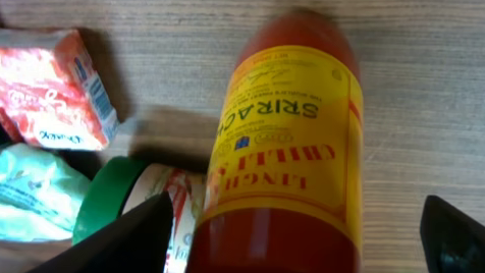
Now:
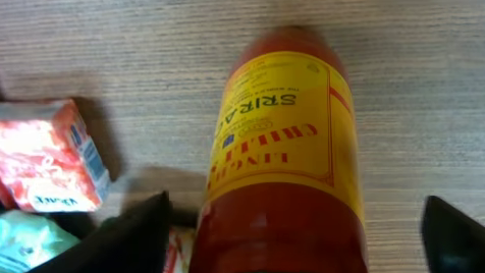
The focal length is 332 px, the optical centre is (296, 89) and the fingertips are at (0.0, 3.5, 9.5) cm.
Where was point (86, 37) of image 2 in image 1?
out of view
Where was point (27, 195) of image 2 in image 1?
[32, 129]
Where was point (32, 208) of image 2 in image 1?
[38, 143]
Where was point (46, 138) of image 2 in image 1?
[48, 69]
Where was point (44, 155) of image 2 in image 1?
[47, 87]
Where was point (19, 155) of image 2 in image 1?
[21, 86]
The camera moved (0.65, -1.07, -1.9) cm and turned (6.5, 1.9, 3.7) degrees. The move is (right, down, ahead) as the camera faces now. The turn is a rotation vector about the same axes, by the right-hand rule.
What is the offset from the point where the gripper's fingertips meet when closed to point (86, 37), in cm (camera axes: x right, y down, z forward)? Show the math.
Same point in image 1: out of view, so can't triangulate
Estimated depth ≈ 18.8 cm
Right of the camera ≈ -12.1 cm
Down from the camera ≈ -3.0 cm
Offset = (right, down, depth) - fingertips = (-12.1, -3.0, 18.8) - (0.0, 3.5, 9.5) = (-12.1, -6.5, 9.3) cm
Between the fingers? no
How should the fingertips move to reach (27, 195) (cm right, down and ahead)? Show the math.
Same point in image 1: (32, 129)
Lens distortion: small
Corrected for the turn = (32, 129) rotated by (-6.5, -1.9, -3.7) degrees = (11, 188)
Shift in x = 11 - 27 = -16 px
Pixels from centre = 11 - 296 = -285 px
Depth = (focal length × move right - pixels from centre × move ahead) / shift = (332 × 0.65 - (-285) × (-1.9)) / (-16) = (215.8 - 541.5) / (-16) = -325.7 / (-16) = 20.4 cm
Right of the camera ≈ -16.8 cm
Down from the camera ≈ 6.6 cm
Offset = (right, down, depth) - fingertips = (-16.8, 6.6, 20.4) - (0.0, 3.5, 9.5) = (-16.8, 3.1, 10.9) cm
Between the fingers? no
